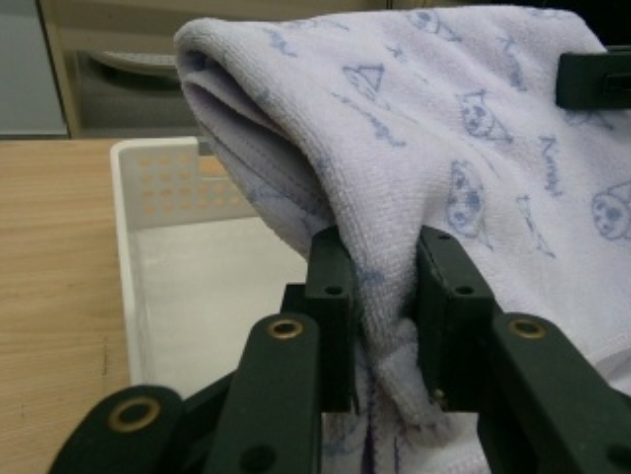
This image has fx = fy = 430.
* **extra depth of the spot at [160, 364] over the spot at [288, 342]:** 226 mm
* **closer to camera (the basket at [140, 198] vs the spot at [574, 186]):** The spot at [574, 186]
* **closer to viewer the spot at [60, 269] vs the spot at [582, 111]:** The spot at [582, 111]
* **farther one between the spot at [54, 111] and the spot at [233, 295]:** The spot at [54, 111]
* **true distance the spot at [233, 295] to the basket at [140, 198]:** 112 mm
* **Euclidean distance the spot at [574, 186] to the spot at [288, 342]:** 163 mm
